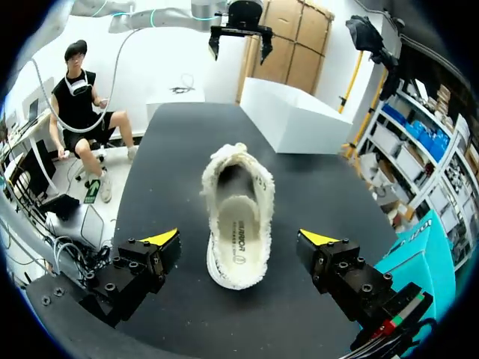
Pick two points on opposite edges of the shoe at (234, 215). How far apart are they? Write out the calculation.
Physical span ~ 7.6 cm
Edges: (208, 214), (271, 218)
Span in the image = sqrt((271 - 208)**2 + (218 - 214)**2) = 63 px
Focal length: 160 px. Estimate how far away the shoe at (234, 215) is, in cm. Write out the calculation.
Depth = focal length * physical span / span in the image = 160 * 7.6 / 63 = 19.3 cm
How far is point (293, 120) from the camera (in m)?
0.367
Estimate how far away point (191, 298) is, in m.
0.153
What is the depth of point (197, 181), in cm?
30.2
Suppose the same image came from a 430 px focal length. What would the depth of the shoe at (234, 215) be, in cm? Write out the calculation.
Depth = focal length * physical span / span in the image = 430 * 7.6 / 63 = 51.9 cm
